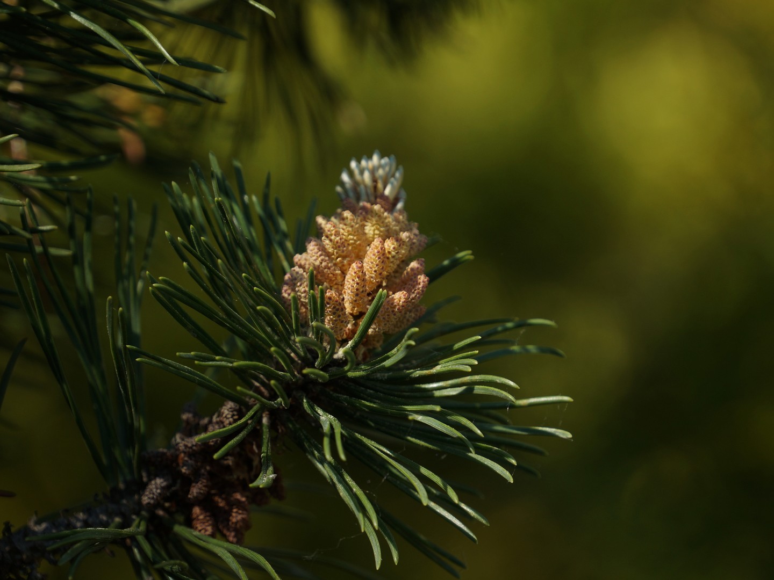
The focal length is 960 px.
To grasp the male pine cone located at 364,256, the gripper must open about 24 millimeters.
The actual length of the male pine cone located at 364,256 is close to 38 millimeters.
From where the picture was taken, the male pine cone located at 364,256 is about 179 millimeters away.
